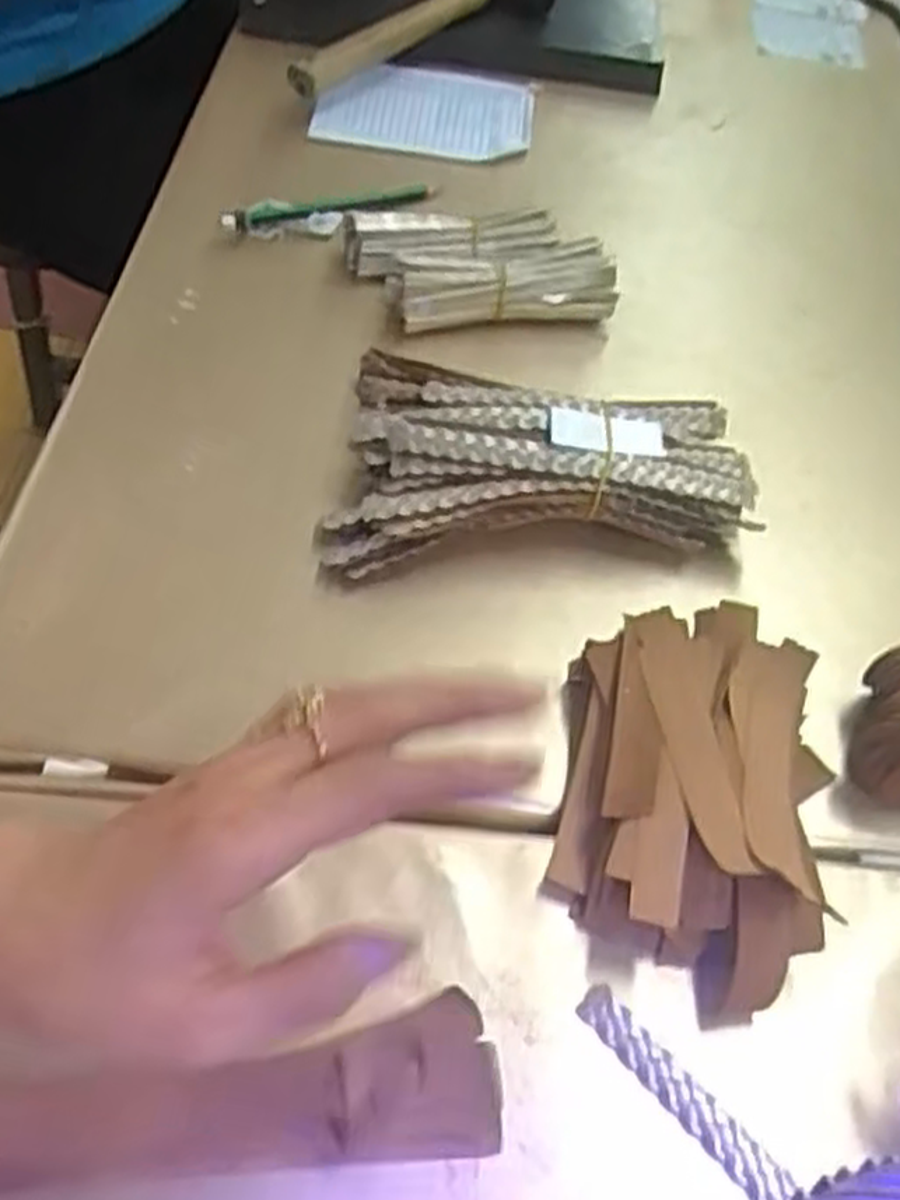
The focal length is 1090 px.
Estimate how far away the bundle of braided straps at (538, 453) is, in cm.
51.9
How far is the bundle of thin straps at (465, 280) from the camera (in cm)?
59.9
